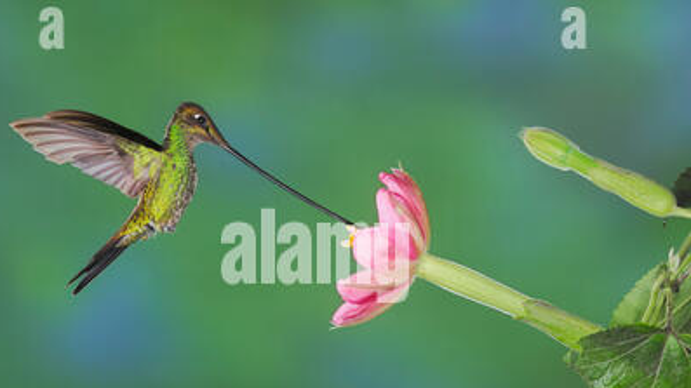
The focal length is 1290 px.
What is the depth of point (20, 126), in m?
0.883
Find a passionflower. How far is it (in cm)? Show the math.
Location: (415, 260)
Edge pixels: (352, 235), (592, 333)
Size in pixels = sqrt((592 - 352)^2 + (333 - 235)^2) = 259 px
Physical size ≈ 15.4 cm
Distance from the camera = focal length * physical size / size in pixels = 1290 * 15.4 / 259 = 76.7 cm
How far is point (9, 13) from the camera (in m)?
0.897
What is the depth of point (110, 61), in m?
0.889
